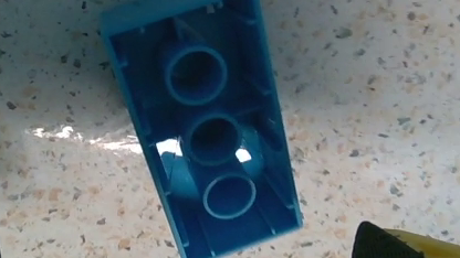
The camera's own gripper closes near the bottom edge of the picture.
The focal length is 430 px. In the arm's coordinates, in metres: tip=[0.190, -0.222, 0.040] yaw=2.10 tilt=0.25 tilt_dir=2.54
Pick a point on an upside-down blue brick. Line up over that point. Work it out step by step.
Upside-down blue brick: pixel (202, 120)
Where the gripper would land: (169, 226)
Offset right in the picture: about 0.008 m
Offset up in the picture: about 0.025 m
Picture right, in the arm's axes = (cos(yaw), sin(yaw)) = (cos(2.10), sin(2.10)) = (-0.505, 0.863)
Picture up, in the arm's axes = (-sin(yaw), cos(yaw)) = (-0.863, -0.505)
Move = offset right * picture right + offset up * picture up = 0.008 * (-0.505, 0.863) + 0.025 * (-0.863, -0.505) = (-0.026, -0.006) m
New position = tip + move = (0.190, -0.222) + (-0.026, -0.006) = (0.164, -0.228) m
Length of the move = sqrt((-0.026)^2 + (-0.006)^2) = 0.027 m
Lined up before the move (within 0.02 m)? 0.027 >= 0.02, so no
